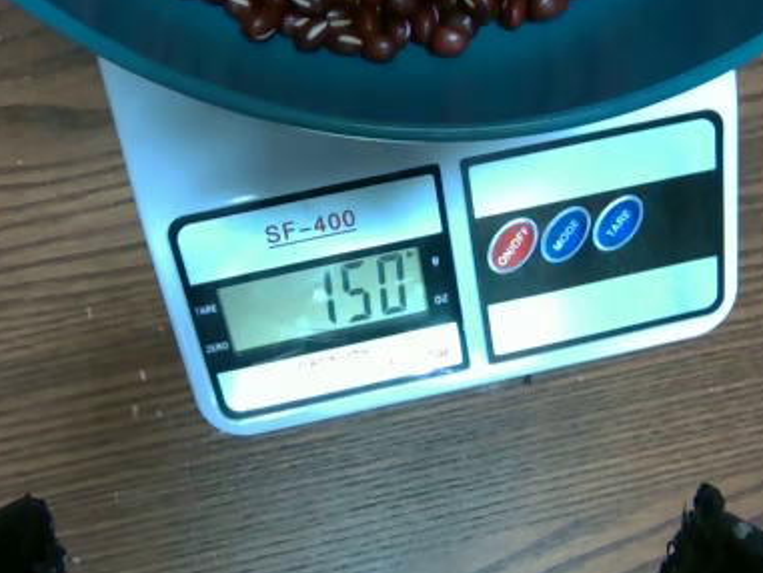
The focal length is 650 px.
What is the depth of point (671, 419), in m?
0.21
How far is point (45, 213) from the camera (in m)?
0.18
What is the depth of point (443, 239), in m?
0.17
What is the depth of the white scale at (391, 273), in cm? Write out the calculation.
Real size ~ 15.7 cm
Edge pixels: (148, 248), (736, 257)
Size in the image = sqrt((736 - 148)**2 + (257 - 248)**2) = 588 px
Distance from the camera = focal length * real size / size in the image = 650 * 15.7 / 588 = 17.4 cm
